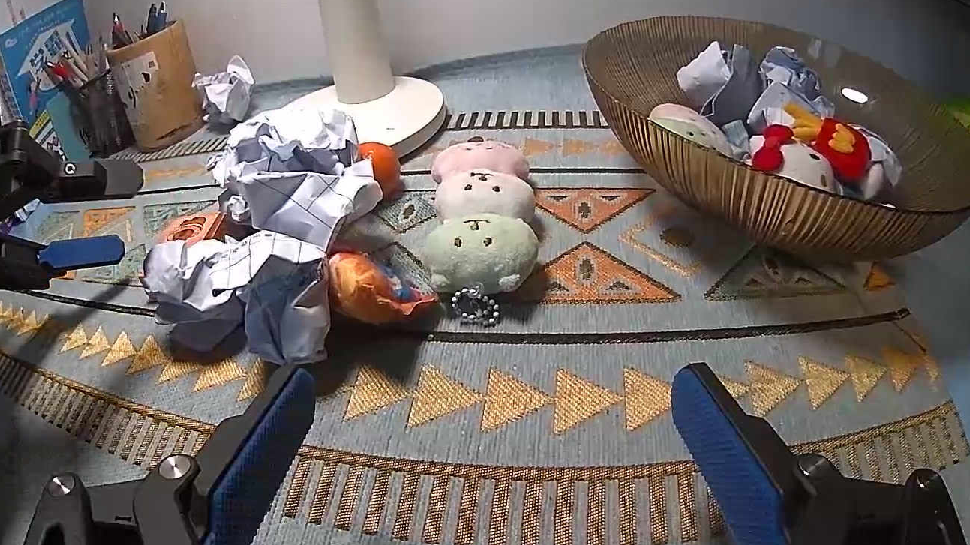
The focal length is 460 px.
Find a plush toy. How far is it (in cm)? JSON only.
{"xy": [486, 251], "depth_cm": 19.2}
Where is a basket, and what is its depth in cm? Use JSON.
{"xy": [632, 61], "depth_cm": 30.6}
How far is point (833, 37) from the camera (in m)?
0.34
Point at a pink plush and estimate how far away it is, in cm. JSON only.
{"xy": [494, 157], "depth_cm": 25.0}
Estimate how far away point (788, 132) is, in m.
0.20
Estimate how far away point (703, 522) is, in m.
0.12
